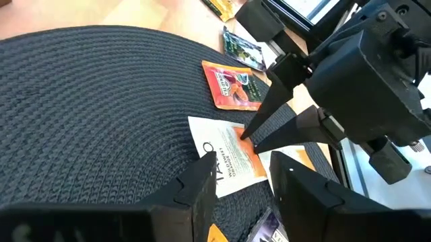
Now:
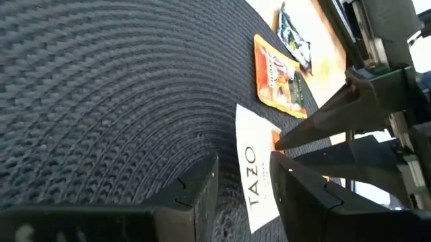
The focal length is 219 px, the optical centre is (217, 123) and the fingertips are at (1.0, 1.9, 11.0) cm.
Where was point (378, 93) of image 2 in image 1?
[279, 76]
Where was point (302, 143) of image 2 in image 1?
[254, 129]
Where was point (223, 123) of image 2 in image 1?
[189, 133]
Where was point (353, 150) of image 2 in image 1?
[297, 122]
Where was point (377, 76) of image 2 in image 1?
[276, 65]
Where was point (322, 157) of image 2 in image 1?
[276, 134]
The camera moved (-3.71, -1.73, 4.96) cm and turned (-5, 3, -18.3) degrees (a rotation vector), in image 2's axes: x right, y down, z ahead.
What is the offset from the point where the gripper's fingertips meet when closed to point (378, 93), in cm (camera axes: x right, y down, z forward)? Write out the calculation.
Match in image 1: (279, 76)
Lens distortion: small
Without the rotation = (279, 76) rotated by (5, -3, 18.3) degrees = (283, 77)
Shift in x = 283 - 378 = -95 px
Pixels from centre = 283 - 217 = 66 px
Depth = (focal length * move right - pixels from centre * move ahead) / shift = (219 * (-3.71) - 66 * 4.96) / (-95) = (-812.49 - 327.36) / (-95) = -1139.85 / (-95) = 12.0 cm
Right of the camera ≈ 9.0 cm
Down from the camera ≈ -1.7 cm
From the fingertips = (right, down, depth) - fingertips = (9.0, -1.7, 12.0) - (1.0, 1.9, 11.0) = (8.0, -3.6, 1.0) cm
Would closing now pinch that exact spot? no
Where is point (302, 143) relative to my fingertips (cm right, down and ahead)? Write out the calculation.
Match in image 1: (254, 129)
Lens distortion: small
Without the rotation = (254, 129) rotated by (5, -3, 18.3) degrees = (242, 120)
Shift in x = 242 - 302 = -60 px
Pixels from centre = 242 - 217 = 25 px
Depth = (focal length * move right - pixels from centre * move ahead) / shift = (219 * (-3.71) - 25 * 4.96) / (-60) = (-812.49 - 124) / (-60) = -936.49 / (-60) = 15.6 cm
Right of the camera = (x - centre x) * depth / focal length = (302 - 217) * 15.6 / 219 = 6.1 cm
Down from the camera = (y - centre y) * depth / focal length = (143 - 123) * 15.6 / 219 = 1.4 cm
From the fingertips = (right, down, depth) - fingertips = (6.1, 1.4, 15.6) - (1.0, 1.9, 11.0) = (5.1, -0.5, 4.6) cm
Would closing now pinch that exact spot? no
